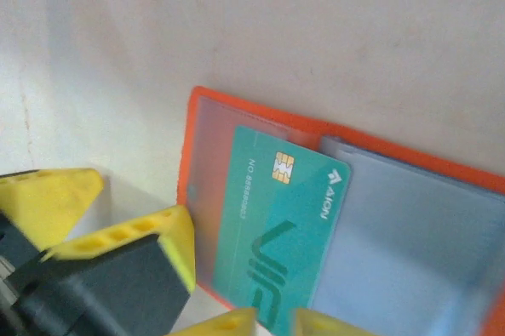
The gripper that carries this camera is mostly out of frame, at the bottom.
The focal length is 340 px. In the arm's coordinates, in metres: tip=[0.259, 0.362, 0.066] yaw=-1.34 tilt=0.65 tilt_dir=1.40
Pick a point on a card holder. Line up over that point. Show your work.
Card holder: at (477, 255)
Spot straight below the gripper: (343, 268)
Gap right in the image ≈ 0.044 m
Gap up in the image ≈ 0.015 m
Image right, in the arm's axes = (cos(yaw), sin(yaw)) = (cos(-1.34), sin(-1.34)) = (0.229, -0.973)
Image up, in the arm's axes = (-sin(yaw), cos(yaw)) = (0.973, 0.229)
Move = gap right × image right + gap up × image up = 0.044 × (0.229, -0.973) + 0.015 × (0.973, 0.229) = (0.025, -0.039) m
Target = tip + move = (0.259, 0.362) + (0.025, -0.039) = (0.284, 0.323) m
Distance to move = √(0.025² + (-0.039)²) = 0.046 m
Lined up before the move (within 0.02 m)? 0.046 ≥ 0.02, so no
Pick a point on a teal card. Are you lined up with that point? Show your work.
Teal card: at (281, 230)
Spot straight below the gripper: (343, 268)
Gap right in the image ≈ -0.029 m
Gap up in the image ≈ 0.010 m
Image right, in the arm's axes = (cos(yaw), sin(yaw)) = (cos(-1.34), sin(-1.34)) = (0.229, -0.973)
Image up, in the arm's axes = (-sin(yaw), cos(yaw)) = (0.973, 0.229)
Move = gap right × image right + gap up × image up = -0.029 × (0.229, -0.973) + 0.010 × (0.973, 0.229) = (0.003, 0.031) m
Target = tip + move = (0.259, 0.362) + (0.003, 0.031) = (0.262, 0.393) m
Distance to move = √(0.003² + 0.031²) = 0.031 m
Lined up (within 0.02 m)? 0.031 ≥ 0.02, so no
